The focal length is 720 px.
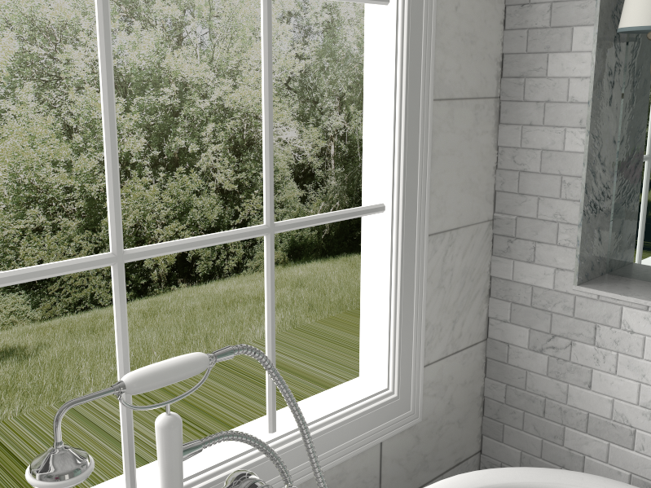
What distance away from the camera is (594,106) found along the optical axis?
6.41ft

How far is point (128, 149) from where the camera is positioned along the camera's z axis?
6936 millimetres

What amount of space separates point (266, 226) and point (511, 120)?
0.90 metres

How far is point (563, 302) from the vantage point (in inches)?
82.6

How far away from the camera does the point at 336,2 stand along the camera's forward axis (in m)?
8.57

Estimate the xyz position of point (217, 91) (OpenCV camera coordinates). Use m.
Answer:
(-1.14, -1.61, 7.57)

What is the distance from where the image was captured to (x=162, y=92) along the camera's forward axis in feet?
23.3

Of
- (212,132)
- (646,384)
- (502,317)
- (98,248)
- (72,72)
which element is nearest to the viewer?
(646,384)

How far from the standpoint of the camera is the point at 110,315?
7.10 metres

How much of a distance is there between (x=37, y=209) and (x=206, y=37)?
8.10 feet

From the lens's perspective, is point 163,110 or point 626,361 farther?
point 163,110

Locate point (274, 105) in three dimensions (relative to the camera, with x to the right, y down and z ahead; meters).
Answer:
(-0.57, -1.57, 8.15)

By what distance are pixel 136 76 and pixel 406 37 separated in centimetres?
557

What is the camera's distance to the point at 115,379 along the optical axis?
23.8ft

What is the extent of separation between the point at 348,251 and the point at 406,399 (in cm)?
740

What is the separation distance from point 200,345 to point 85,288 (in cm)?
159

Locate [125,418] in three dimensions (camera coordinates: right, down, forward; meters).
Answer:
(-0.40, 0.35, 1.43)

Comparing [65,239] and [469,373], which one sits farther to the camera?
[65,239]

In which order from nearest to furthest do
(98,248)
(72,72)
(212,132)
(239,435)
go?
(239,435) < (72,72) < (98,248) < (212,132)

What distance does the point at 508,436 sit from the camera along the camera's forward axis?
2.31m

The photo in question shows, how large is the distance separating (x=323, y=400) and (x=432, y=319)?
0.40m

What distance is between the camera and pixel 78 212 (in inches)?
263

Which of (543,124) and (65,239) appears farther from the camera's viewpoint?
(65,239)
